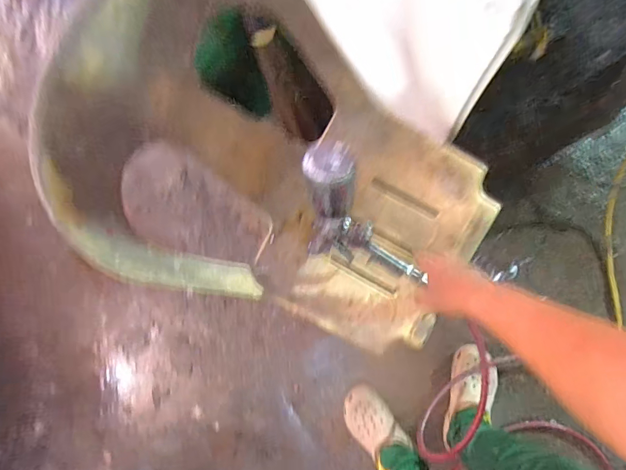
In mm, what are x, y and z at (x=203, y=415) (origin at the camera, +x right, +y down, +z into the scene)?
(-298, 507, 1156)

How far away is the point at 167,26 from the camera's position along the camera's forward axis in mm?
430

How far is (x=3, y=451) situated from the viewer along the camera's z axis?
1284 mm

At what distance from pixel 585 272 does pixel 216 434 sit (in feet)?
3.647

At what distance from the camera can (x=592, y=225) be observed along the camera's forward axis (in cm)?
100.5

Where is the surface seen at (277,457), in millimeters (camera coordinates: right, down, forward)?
(-94, 621, 1122)

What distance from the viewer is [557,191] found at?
1.017 metres

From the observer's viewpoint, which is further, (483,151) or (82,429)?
(82,429)

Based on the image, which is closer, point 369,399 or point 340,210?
point 340,210

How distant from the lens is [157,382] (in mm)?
1177

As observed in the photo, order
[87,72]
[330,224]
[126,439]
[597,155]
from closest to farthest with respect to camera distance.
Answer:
1. [87,72]
2. [330,224]
3. [597,155]
4. [126,439]

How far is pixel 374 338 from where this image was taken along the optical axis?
26.65 inches

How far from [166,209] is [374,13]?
2.596 ft

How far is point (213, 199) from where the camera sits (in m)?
1.158

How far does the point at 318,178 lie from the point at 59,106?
1.050ft

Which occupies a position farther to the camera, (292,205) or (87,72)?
(292,205)

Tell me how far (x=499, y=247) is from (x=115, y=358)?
111.8 cm

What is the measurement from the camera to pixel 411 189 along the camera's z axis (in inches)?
27.64

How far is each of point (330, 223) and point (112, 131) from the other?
32.2 cm

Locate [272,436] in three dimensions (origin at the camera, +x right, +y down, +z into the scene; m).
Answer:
(-0.106, 0.559, 1.120)

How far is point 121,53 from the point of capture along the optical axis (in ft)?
1.351

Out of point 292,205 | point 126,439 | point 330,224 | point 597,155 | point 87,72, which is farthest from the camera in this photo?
point 126,439

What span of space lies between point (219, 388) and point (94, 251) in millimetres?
822
